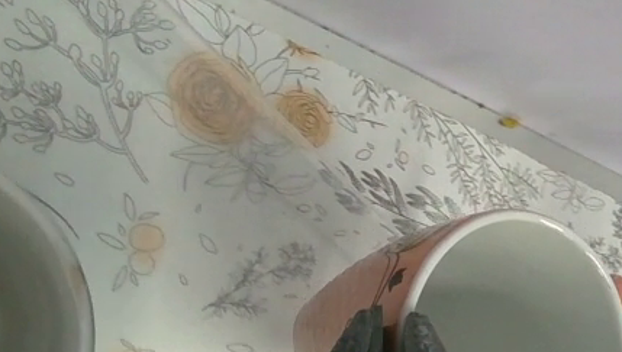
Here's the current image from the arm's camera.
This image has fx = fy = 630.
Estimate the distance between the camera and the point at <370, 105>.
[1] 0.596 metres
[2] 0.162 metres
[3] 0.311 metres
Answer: 3
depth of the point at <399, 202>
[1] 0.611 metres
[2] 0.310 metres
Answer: 2
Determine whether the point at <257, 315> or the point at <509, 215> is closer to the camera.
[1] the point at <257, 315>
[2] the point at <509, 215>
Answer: 2
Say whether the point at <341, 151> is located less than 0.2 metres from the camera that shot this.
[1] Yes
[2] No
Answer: 2
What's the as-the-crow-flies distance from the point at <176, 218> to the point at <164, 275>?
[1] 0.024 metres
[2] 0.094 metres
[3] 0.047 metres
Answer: 1
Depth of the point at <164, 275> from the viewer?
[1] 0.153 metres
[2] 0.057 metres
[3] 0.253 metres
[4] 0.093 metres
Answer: 3
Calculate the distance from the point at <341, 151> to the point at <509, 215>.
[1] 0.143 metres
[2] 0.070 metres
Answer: 1
